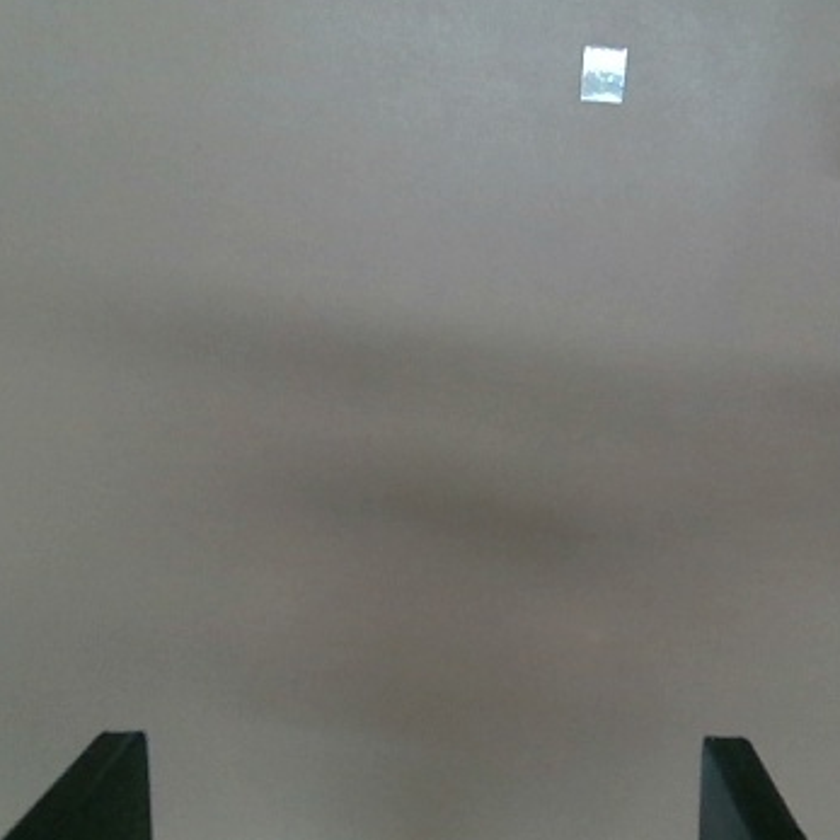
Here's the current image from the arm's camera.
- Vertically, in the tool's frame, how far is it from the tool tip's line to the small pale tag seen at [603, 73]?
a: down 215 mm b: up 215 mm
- b
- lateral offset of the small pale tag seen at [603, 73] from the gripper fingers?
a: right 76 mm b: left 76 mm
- a
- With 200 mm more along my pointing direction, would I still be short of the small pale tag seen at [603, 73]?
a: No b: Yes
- b
